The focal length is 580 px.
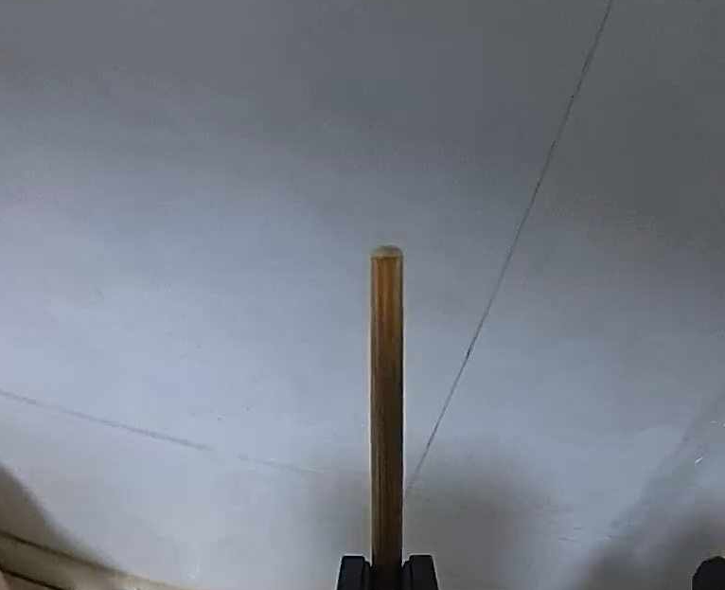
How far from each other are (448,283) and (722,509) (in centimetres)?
26.2

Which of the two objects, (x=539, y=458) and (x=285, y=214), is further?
(x=539, y=458)

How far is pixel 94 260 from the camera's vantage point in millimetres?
280

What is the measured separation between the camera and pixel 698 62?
198 millimetres

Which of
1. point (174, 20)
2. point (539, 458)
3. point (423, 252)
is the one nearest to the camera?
point (174, 20)

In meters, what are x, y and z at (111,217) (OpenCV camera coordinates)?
(-0.122, -0.043, 0.266)

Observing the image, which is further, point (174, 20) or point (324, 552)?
point (324, 552)

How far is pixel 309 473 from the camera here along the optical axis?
346 mm

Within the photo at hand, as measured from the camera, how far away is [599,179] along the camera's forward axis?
9.16 inches

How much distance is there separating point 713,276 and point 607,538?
0.683 feet

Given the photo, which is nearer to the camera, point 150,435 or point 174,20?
point 174,20

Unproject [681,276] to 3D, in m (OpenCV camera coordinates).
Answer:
(0.151, -0.015, 0.248)

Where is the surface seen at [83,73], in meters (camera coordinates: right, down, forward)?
(-0.124, -0.106, 0.228)

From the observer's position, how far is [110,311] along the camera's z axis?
0.295m

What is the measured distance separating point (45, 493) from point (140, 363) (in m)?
0.184

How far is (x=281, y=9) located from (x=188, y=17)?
1.52 inches

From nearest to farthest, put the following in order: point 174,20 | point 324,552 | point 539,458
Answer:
point 174,20 → point 539,458 → point 324,552

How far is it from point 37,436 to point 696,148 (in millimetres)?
427

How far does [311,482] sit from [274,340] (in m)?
0.108

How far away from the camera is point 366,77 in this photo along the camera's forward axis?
0.224 metres

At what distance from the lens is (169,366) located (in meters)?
0.312

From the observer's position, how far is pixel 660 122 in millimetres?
215

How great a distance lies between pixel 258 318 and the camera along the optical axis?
290mm
